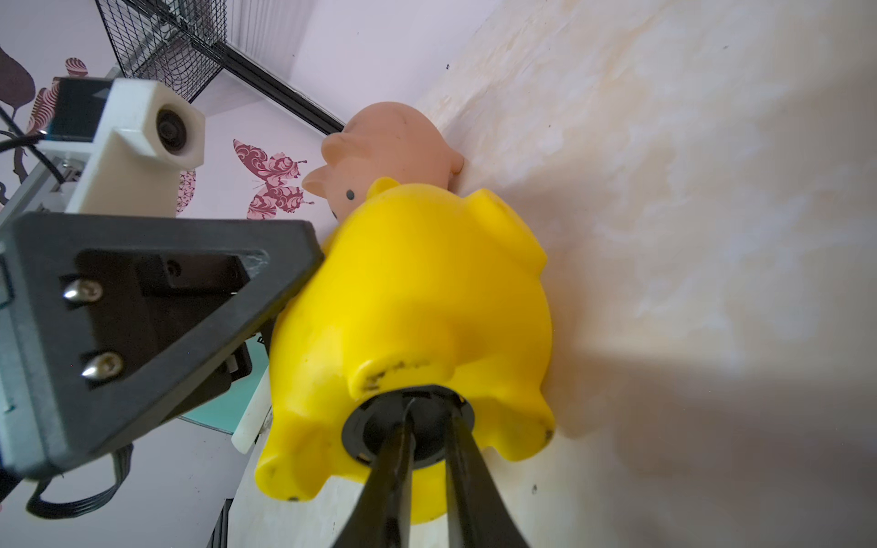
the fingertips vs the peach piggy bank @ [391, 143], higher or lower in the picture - Lower.
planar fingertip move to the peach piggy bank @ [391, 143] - Left: 30 millimeters / up: 59 millimeters.
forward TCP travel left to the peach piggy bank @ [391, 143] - 188 millimeters.
